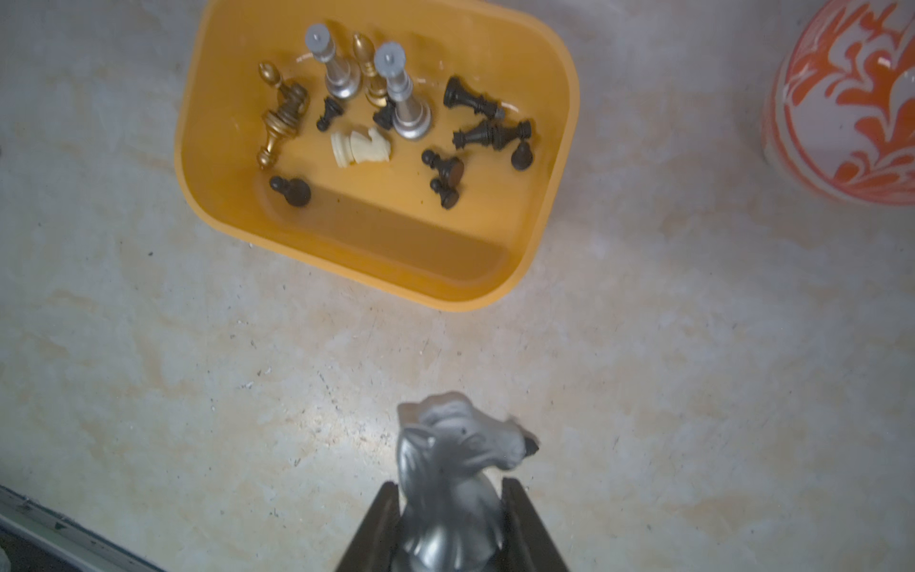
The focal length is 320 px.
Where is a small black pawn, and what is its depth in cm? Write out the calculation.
Location: (449, 168)
Edges: (429, 149), (460, 179)
Apparent size = sqrt((460 - 429)^2 + (179 - 149)^2) = 43 px
Physical size: about 3.2 cm
Depth = focal length * physical size / apparent size = 320 * 3.2 / 43 = 23.8 cm
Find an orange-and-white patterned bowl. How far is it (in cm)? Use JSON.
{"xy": [834, 102], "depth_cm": 20.7}
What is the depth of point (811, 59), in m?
0.187
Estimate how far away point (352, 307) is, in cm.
26.9
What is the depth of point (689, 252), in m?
0.235
